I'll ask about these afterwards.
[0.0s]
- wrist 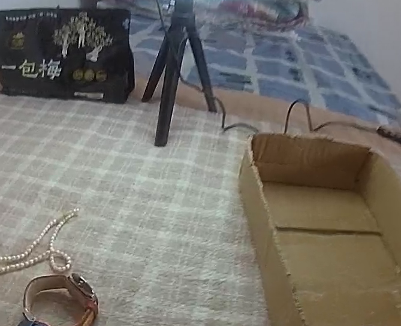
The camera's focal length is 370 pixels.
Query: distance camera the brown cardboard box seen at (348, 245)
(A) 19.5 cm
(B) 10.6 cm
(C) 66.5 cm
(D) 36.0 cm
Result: D
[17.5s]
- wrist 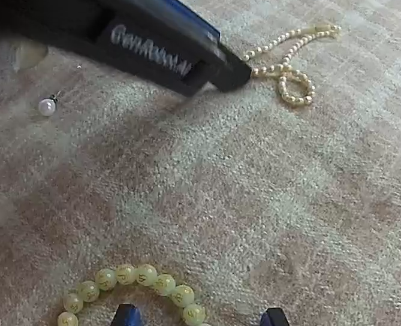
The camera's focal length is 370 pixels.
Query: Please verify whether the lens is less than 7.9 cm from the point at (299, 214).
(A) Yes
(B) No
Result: B
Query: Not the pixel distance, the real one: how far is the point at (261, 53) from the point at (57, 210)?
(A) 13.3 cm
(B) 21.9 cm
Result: A
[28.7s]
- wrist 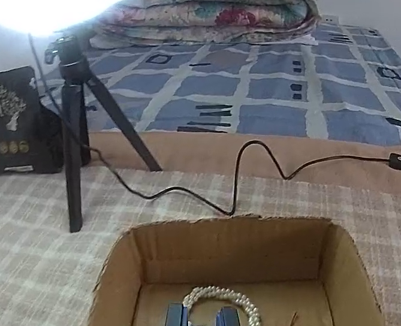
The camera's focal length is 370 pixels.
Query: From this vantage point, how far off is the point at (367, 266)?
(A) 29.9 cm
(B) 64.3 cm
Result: A
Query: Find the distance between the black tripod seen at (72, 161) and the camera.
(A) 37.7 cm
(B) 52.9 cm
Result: A
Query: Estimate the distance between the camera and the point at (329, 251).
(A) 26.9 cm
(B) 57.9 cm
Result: A
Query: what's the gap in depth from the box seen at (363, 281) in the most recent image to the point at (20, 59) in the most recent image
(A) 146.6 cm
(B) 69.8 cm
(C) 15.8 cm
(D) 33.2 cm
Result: B
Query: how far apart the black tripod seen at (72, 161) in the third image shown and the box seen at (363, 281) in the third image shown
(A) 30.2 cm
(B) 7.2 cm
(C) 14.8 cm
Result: A
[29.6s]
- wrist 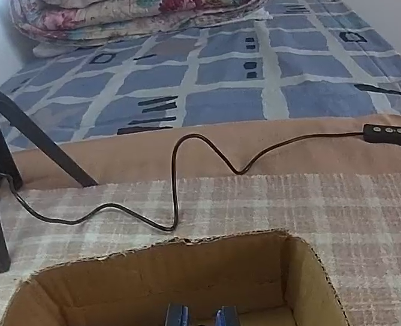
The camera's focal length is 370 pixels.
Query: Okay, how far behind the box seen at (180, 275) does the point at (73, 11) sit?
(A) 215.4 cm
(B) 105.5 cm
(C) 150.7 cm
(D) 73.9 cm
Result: D
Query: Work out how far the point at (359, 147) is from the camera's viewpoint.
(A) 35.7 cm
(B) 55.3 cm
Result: A
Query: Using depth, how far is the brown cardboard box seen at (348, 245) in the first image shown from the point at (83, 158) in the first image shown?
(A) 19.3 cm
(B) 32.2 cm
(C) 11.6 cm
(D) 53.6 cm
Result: B
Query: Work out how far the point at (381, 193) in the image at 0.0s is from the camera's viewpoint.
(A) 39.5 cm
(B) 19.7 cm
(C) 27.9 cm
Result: A
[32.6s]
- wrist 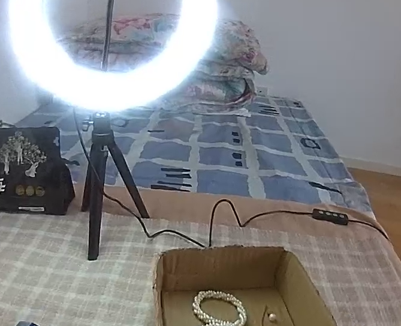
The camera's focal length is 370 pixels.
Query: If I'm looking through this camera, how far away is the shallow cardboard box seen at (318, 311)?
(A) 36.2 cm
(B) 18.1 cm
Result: A
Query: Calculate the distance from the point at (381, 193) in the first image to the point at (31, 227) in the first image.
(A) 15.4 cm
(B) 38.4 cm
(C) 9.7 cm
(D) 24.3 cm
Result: B
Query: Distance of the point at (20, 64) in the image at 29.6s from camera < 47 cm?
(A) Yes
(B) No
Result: B
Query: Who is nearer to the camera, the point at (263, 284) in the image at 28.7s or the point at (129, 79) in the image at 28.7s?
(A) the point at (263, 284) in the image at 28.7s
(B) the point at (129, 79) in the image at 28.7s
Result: A
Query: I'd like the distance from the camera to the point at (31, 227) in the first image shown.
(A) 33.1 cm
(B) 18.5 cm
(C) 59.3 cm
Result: A
